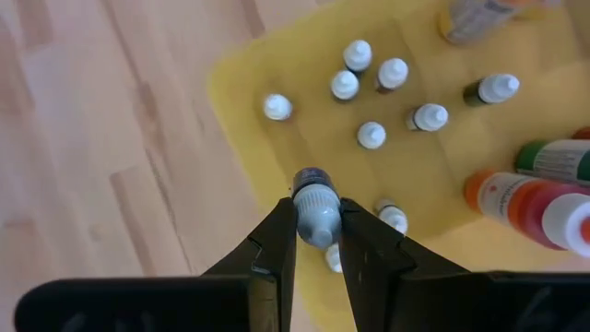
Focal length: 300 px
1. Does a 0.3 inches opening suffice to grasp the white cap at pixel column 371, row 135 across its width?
No
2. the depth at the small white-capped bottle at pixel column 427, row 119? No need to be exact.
~7 inches
